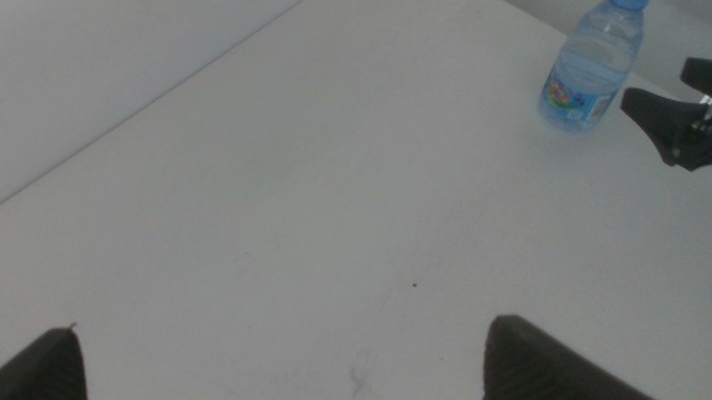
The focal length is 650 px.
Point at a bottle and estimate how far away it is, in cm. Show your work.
Position in the image: (595, 63)
Endpoints: (572, 33), (630, 69)
Size in pixels = √((630 - 572)² + (69 - 33)²) = 68 px
True size ≈ 5.8 cm
Depth = focal length · true size / size in pixels = 650 · 5.8 / 68 = 55.4 cm
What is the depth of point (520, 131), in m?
0.68
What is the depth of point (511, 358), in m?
0.11
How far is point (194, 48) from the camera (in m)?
0.72
